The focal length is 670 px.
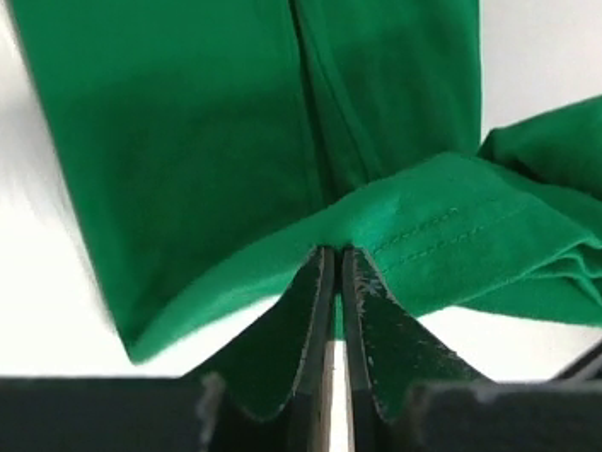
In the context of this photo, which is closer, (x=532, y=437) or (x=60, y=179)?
(x=532, y=437)

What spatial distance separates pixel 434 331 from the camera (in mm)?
386

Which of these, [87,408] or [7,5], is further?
[7,5]

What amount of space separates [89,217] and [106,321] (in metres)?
0.049

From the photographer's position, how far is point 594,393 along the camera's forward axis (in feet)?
0.111

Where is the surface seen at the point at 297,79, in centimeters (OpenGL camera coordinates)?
(-0.2, 6.0, -27.7)

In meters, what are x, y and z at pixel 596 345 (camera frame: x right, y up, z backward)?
(0.217, -0.090, -0.490)

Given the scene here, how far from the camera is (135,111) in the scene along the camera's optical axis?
0.252 metres

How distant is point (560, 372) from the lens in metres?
0.475

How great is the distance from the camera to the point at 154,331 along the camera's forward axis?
27.4cm

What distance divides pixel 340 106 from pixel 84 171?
0.348 ft

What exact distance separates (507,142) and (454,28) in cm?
9.3

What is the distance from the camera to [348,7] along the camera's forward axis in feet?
0.916

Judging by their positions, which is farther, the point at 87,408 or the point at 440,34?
the point at 440,34

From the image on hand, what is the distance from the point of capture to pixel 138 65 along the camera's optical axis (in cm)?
24.6

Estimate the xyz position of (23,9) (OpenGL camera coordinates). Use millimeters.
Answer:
(-93, 72, -225)

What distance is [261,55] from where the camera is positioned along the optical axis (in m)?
0.267

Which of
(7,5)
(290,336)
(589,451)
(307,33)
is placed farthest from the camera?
(307,33)

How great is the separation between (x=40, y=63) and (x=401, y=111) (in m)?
0.150

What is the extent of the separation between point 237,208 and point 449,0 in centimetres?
13.4

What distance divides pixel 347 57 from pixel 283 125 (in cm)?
4.0

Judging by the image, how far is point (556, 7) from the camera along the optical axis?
0.356m

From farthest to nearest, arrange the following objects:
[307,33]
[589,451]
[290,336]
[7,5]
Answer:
[307,33], [7,5], [290,336], [589,451]
